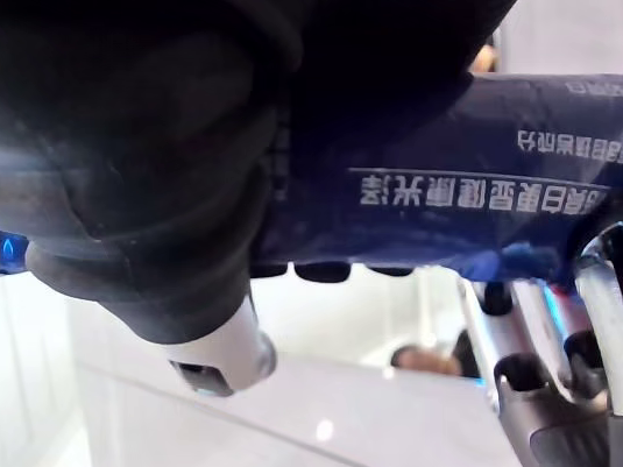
Measured from the camera, point (151,302) is seventy-one millimetres away.
The distance from the camera to point (239,383) is ninety-nine millimetres.
The real-world distance between point (5,13) and point (243,66) is approximately twenty-nine millimetres.
From the camera's viewpoint, the farther of point (5,13) and point (467,242) is point (467,242).
